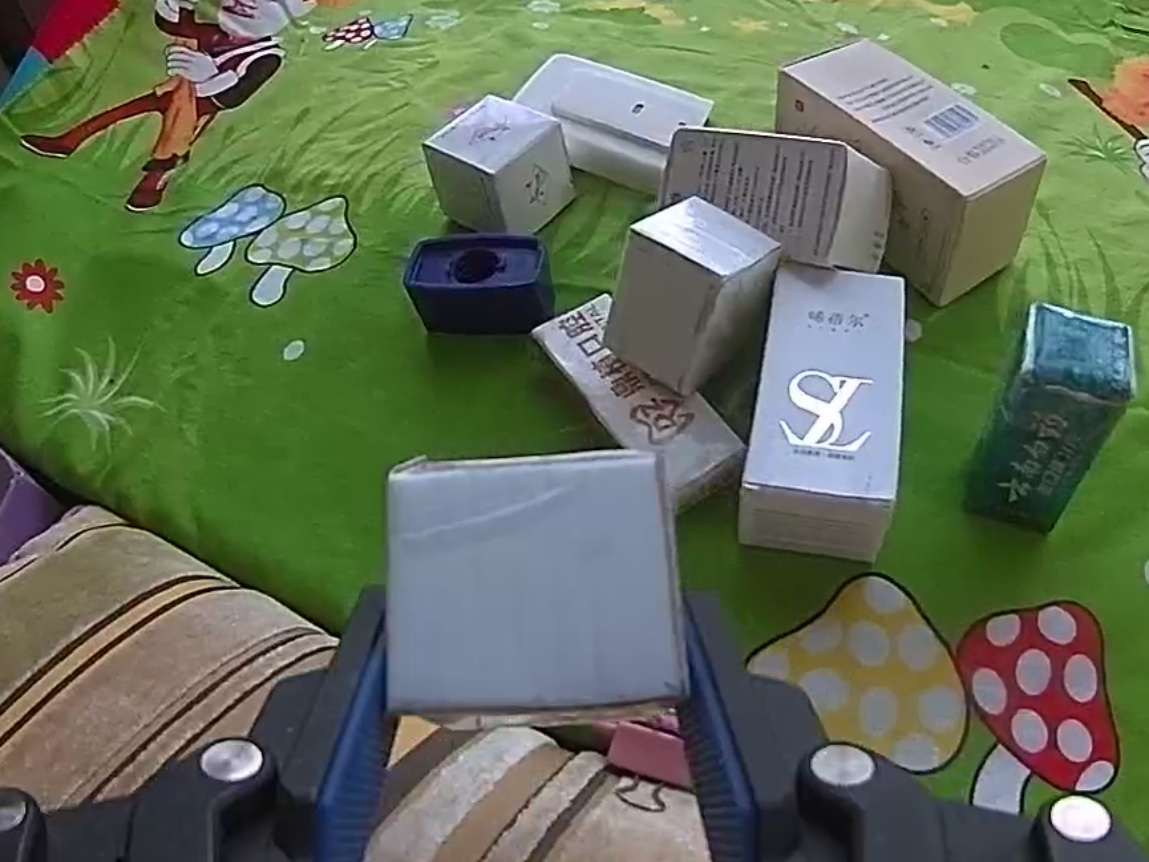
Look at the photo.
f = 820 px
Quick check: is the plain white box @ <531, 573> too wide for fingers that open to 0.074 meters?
No.
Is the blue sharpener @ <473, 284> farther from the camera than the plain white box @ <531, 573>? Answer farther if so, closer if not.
Farther.
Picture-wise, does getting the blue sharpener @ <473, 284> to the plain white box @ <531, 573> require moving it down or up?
Down.
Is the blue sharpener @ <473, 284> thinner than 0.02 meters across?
No.
